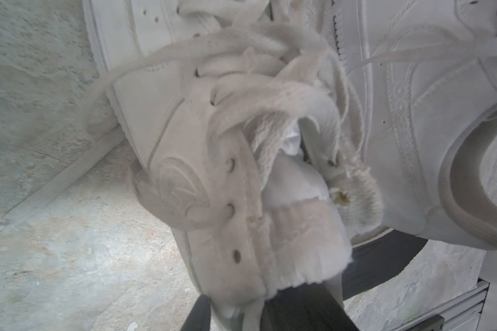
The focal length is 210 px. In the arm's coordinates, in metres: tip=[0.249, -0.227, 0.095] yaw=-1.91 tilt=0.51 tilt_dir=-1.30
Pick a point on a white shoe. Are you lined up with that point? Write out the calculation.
White shoe: pixel (440, 48)
Going straight down, the gripper lands at: (234, 301)
Offset right in the image: about 0.133 m
Offset up in the image: about 0.117 m
Image right, in the arm's axes = (cos(yaw), sin(yaw)) = (cos(-1.91), sin(-1.91)) = (-0.333, -0.943)
Image up, in the arm's axes = (-sin(yaw), cos(yaw)) = (0.943, -0.333)
Move = offset right * image right + offset up * image up = 0.133 * (-0.333, -0.943) + 0.117 * (0.943, -0.333) = (0.066, -0.164) m
New position = tip + move = (0.249, -0.227) + (0.066, -0.164) = (0.315, -0.391) m
Distance to move = sqrt(0.066^2 + (-0.164)^2) = 0.177 m
Lined up (within 0.02 m)? 0.177 >= 0.02, so no
